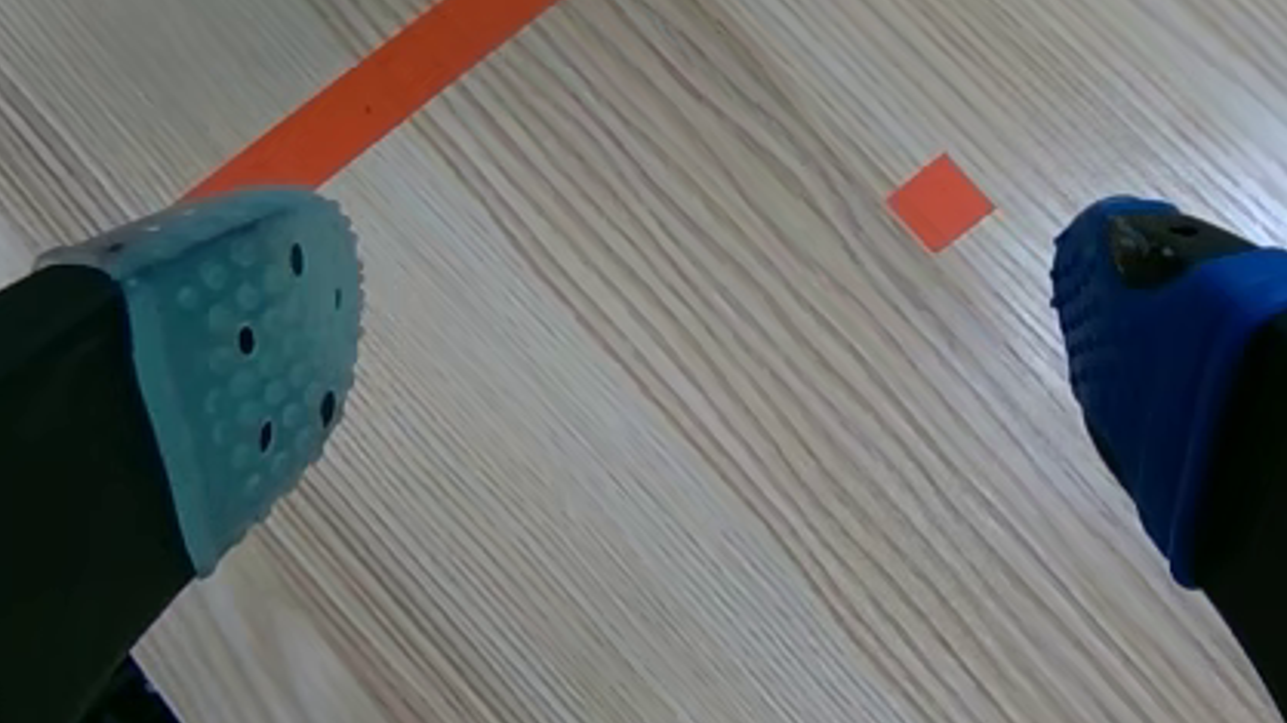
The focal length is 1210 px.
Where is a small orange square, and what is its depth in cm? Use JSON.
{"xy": [940, 207], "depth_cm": 30.6}
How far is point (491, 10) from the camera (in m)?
0.32
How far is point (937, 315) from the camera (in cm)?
29.8
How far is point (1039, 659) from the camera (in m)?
0.28
